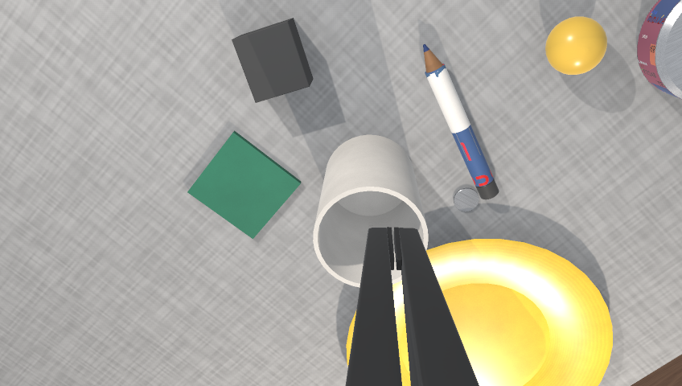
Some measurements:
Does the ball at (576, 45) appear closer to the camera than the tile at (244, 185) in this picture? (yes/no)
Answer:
yes
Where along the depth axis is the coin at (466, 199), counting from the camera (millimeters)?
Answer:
about 435 mm
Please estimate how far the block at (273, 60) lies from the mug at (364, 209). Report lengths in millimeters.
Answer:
about 147 mm
